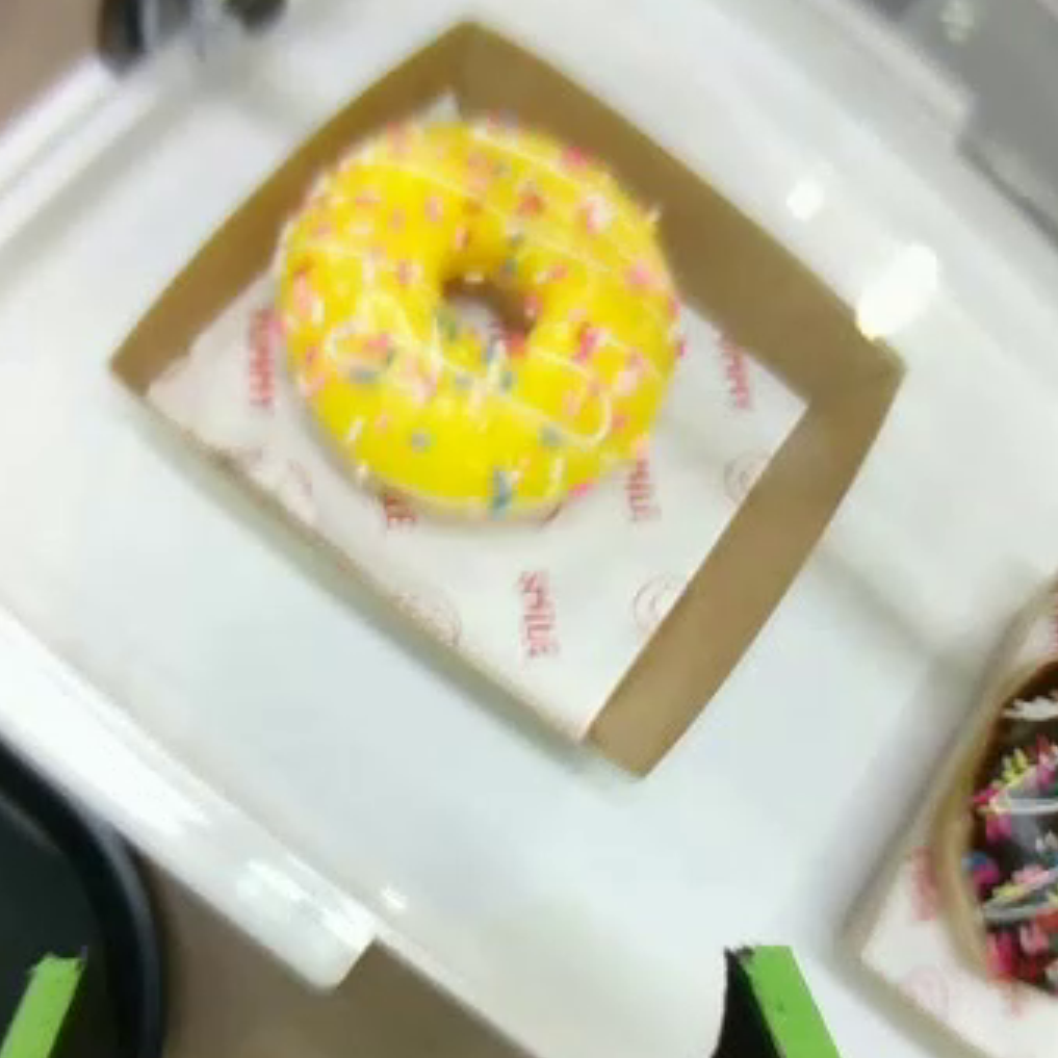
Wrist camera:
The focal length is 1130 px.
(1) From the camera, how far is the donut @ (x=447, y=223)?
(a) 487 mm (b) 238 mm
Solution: (b) 238 mm
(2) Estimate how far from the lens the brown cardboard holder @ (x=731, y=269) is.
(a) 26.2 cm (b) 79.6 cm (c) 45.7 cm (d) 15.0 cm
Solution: (a) 26.2 cm
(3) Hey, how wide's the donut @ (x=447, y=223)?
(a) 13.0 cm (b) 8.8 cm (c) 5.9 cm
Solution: (b) 8.8 cm
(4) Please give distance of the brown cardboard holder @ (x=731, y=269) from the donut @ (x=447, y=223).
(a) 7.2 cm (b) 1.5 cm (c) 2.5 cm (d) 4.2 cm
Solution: (a) 7.2 cm
